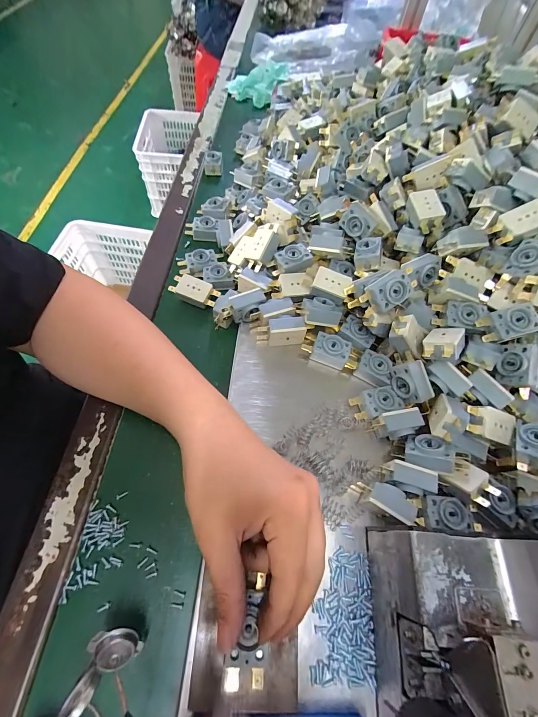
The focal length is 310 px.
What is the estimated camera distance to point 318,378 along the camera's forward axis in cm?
32.4

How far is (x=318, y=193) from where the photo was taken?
379 millimetres

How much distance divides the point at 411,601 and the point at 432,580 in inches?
0.75

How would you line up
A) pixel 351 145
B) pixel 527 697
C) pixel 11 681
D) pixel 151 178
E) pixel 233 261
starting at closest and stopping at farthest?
pixel 527 697 → pixel 11 681 → pixel 233 261 → pixel 351 145 → pixel 151 178

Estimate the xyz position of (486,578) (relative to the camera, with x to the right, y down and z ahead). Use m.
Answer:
(0.124, 0.125, 0.178)

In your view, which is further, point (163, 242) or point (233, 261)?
point (163, 242)

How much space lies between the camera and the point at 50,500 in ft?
0.863

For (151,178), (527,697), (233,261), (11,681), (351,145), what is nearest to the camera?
(527,697)

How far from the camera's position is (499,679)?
14.0cm

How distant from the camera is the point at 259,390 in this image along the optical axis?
0.999 ft

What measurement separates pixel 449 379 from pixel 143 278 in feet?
1.273

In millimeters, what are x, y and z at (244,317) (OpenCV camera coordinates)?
(-26, -43, 330)

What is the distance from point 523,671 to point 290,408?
8.02 inches

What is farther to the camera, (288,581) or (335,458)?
(335,458)

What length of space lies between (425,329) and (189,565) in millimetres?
295

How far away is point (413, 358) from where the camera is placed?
29.4cm

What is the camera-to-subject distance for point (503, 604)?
174mm

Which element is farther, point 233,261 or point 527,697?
point 233,261

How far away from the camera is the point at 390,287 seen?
11.24 inches

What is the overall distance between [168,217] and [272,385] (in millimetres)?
306

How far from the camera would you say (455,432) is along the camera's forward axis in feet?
0.835

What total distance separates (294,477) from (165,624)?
0.161 meters

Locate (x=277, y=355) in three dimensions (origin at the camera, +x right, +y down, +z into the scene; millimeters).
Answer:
(9, -4, 329)
